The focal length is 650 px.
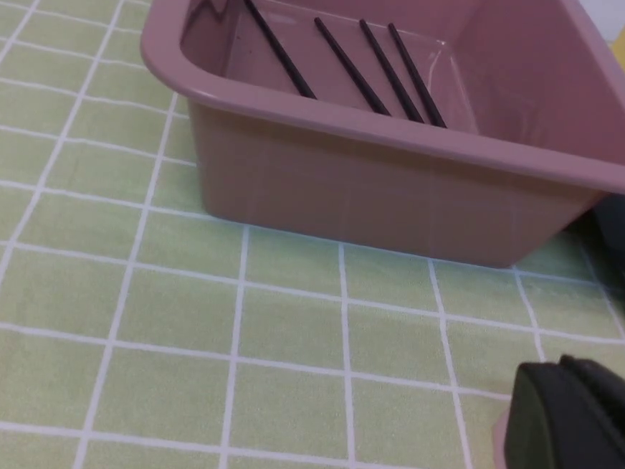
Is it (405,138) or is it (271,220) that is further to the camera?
(271,220)

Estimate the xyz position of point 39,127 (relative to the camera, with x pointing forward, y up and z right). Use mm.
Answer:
(322, 53, -135)

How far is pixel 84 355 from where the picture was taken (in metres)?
0.239

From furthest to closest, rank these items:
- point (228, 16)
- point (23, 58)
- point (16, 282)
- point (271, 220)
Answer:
point (228, 16)
point (23, 58)
point (271, 220)
point (16, 282)

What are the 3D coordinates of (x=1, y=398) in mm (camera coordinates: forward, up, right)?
(219, -56, -106)

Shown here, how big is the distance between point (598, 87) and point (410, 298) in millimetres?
143

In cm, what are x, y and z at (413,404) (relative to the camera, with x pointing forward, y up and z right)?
(26.2, -6.9, 4.1)

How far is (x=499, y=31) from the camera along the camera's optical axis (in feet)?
1.444

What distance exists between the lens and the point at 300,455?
0.233 m

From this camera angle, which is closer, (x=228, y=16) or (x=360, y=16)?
(x=228, y=16)

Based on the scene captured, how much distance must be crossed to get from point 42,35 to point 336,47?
0.618 feet

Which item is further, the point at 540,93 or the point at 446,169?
the point at 540,93

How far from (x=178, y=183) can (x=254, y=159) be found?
0.068m

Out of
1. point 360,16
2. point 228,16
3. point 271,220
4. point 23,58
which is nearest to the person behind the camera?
point 271,220

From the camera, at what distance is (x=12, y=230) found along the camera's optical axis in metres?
0.272

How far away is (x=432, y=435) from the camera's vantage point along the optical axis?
0.254 meters

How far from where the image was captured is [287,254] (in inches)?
11.93

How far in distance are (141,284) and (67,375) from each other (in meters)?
0.051

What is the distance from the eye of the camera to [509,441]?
11.6cm

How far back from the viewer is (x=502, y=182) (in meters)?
0.271

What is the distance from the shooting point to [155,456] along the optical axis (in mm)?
219

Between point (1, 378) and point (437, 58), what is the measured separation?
1.243ft

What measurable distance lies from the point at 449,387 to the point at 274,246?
101 millimetres
